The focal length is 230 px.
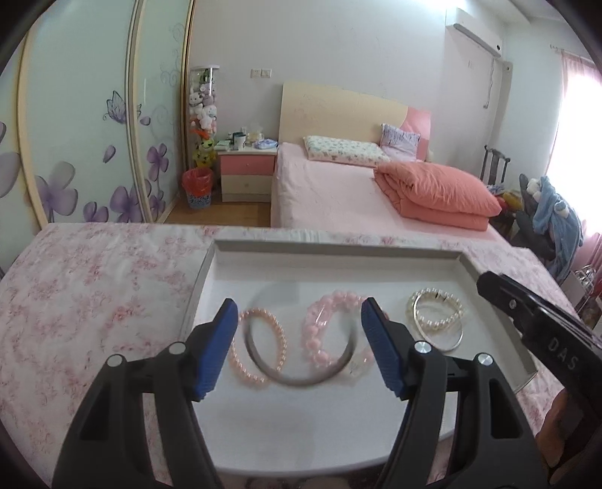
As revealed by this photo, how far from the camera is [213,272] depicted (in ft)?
0.733

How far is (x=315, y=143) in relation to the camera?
5.449 feet

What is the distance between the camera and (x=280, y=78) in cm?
160.8

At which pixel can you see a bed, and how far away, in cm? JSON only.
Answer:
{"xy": [331, 195], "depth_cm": 116.1}

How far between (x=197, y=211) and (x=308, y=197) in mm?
1068

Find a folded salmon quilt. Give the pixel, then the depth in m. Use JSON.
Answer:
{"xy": [436, 195], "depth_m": 0.971}

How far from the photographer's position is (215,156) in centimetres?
173.8

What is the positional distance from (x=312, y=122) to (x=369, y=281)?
1917 mm

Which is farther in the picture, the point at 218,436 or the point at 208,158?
the point at 208,158

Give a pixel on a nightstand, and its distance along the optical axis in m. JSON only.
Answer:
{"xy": [246, 175], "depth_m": 1.759}

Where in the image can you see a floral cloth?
[94,301]

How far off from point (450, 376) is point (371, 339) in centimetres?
4.4

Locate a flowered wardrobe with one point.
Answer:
[82, 124]

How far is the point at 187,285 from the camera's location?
0.221 metres

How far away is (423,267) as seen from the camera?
0.884 ft

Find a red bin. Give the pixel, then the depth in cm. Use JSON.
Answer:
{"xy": [198, 187], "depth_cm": 166.0}

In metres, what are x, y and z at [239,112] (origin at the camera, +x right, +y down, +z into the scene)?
(-0.537, -1.175, 1.753)

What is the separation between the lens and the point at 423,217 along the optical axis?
1056mm

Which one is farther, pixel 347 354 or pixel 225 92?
pixel 225 92

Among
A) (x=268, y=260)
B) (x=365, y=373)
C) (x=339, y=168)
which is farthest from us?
(x=339, y=168)

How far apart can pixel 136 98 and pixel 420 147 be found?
7.903 feet

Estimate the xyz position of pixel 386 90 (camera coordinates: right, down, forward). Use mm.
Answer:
(817, -1463, 1710)

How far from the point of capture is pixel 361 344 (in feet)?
0.604
